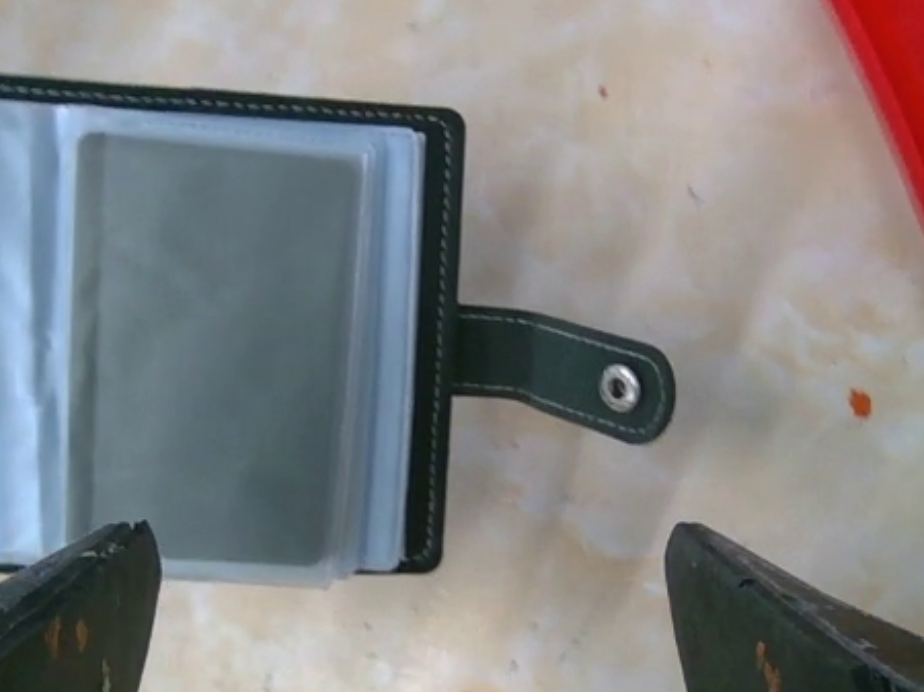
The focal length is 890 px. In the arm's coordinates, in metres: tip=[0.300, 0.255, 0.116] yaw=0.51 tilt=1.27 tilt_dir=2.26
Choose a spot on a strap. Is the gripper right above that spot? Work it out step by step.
Strap: pixel (584, 374)
Spot straight below the gripper: (601, 617)
Offset right in the picture: about 0.020 m
Offset up in the picture: about 0.042 m
Picture right, in the arm's axes = (cos(yaw), sin(yaw)) = (cos(0.51), sin(0.51)) = (0.873, 0.488)
Picture up, in the arm's axes = (-sin(yaw), cos(yaw)) = (-0.488, 0.873)
Move = offset right * picture right + offset up * picture up = 0.020 * (0.873, 0.488) + 0.042 * (-0.488, 0.873) = (-0.003, 0.046) m
Target = tip + move = (0.300, 0.255) + (-0.003, 0.046) = (0.297, 0.301) m
Length of the move = sqrt((-0.003)^2 + 0.046^2) = 0.046 m
Lined up (within 0.02 m)? 0.046 >= 0.02, so no
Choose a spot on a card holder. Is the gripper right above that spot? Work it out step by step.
Card holder: pixel (130, 274)
Spot straight below the gripper: (601, 617)
Offset right in the picture: about -0.055 m
Offset up in the picture: about 0.058 m
Picture right, in the arm's axes = (cos(yaw), sin(yaw)) = (cos(0.51), sin(0.51)) = (0.873, 0.488)
Picture up, in the arm's axes = (-sin(yaw), cos(yaw)) = (-0.488, 0.873)
Move = offset right * picture right + offset up * picture up = -0.055 * (0.873, 0.488) + 0.058 * (-0.488, 0.873) = (-0.076, 0.024) m
Target = tip + move = (0.300, 0.255) + (-0.076, 0.024) = (0.224, 0.279) m
Length of the move = sqrt((-0.076)^2 + 0.024^2) = 0.080 m
Lined up (within 0.02 m)? 0.080 >= 0.02, so no
